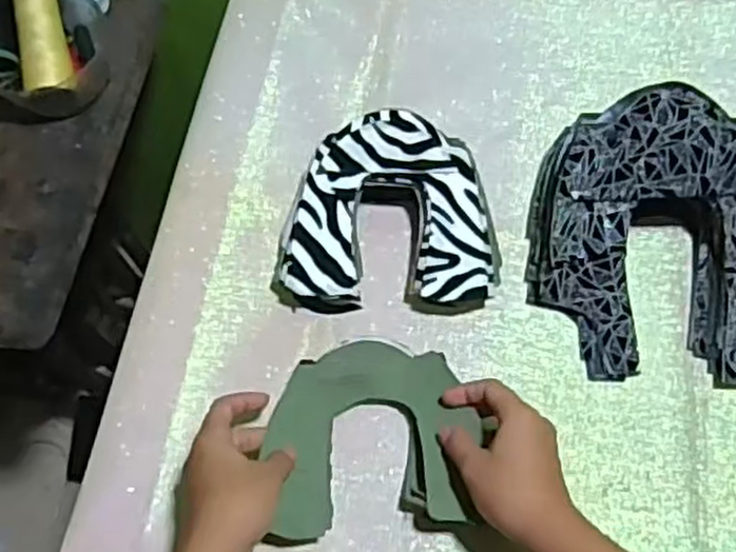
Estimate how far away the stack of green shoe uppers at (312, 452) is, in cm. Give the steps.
Edges: (262, 442), (481, 442)
Physical size ≈ 15.6 cm
Size in pixels = 481 - 262 = 219 px
Focal length ≈ 780 px
Depth = focal length × physical size / size in pixels = 780 × 15.6 / 219 = 55.6 cm
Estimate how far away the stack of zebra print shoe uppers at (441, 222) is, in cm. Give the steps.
Edges: (277, 258), (500, 258)
Physical size ≈ 17.8 cm
Size in pixels = 500 - 277 = 223 px
Depth = focal length × physical size / size in pixels = 780 × 17.8 / 223 = 62.3 cm
